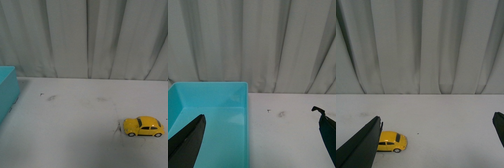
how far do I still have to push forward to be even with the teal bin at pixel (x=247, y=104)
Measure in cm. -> approximately 22.3 centimeters
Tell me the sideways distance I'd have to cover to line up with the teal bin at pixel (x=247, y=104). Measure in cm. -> left: 0.9 centimeters
